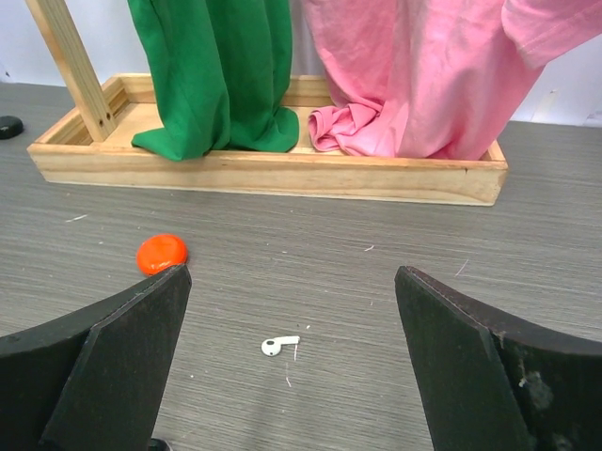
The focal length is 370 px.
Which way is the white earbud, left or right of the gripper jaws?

Relative to the gripper, the white earbud is on the left.

